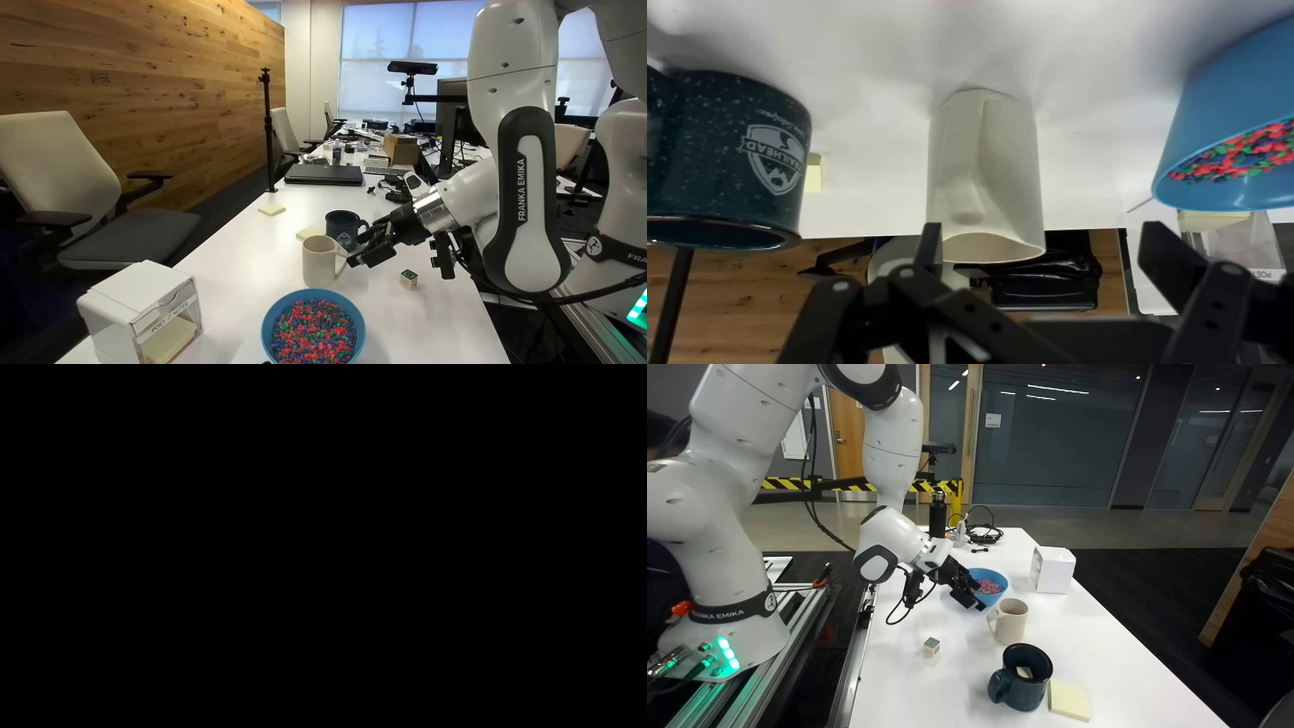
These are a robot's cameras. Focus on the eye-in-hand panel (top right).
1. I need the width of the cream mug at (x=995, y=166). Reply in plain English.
Something like 7.2 cm.
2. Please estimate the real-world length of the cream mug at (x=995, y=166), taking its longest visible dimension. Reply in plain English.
That's around 12.8 cm.
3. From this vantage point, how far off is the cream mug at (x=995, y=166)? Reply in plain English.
Maybe 20.5 cm.
